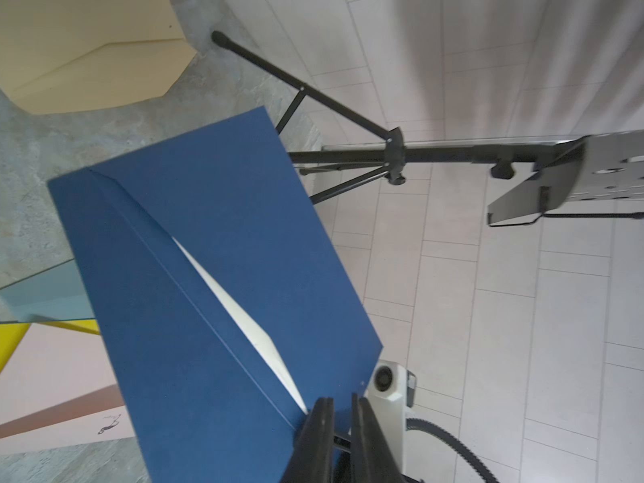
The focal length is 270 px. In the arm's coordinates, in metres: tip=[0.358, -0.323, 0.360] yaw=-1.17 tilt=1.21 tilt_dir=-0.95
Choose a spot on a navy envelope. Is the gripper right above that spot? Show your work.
Navy envelope: pixel (209, 188)
Going straight down, the gripper lands at: (177, 354)
Offset right in the picture ≈ 0.041 m
Offset up in the picture ≈ 0.068 m
Picture right, in the arm's axes = (cos(yaw), sin(yaw)) = (cos(-1.17), sin(-1.17)) = (0.390, -0.921)
Picture up, in the arm's axes = (-sin(yaw), cos(yaw)) = (0.921, 0.390)
Move = offset right × picture right + offset up × picture up = 0.041 × (0.390, -0.921) + 0.068 × (0.921, 0.390) = (0.079, -0.011) m
Target = tip + move = (0.358, -0.323) + (0.079, -0.011) = (0.437, -0.334) m
Distance to move = √(0.079² + (-0.011)²) = 0.080 m
Lined up (within 0.02 m)? 0.080 ≥ 0.02, so no
